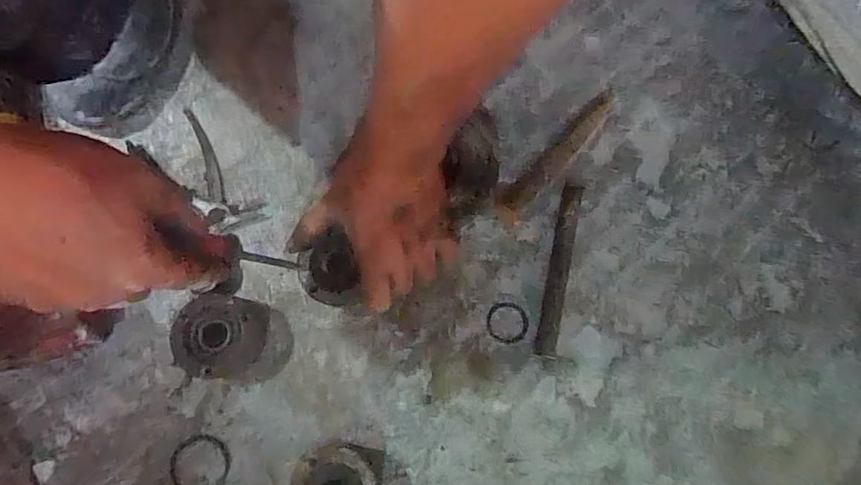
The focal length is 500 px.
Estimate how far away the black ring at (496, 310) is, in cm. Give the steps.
Edge pixels: (485, 322), (529, 322)
Real size: about 3.7 cm
Size in pixels = 529 - 485 = 44 px
Depth = focal length * real size / size in pixels = 500 * 3.7 / 44 = 42.0 cm
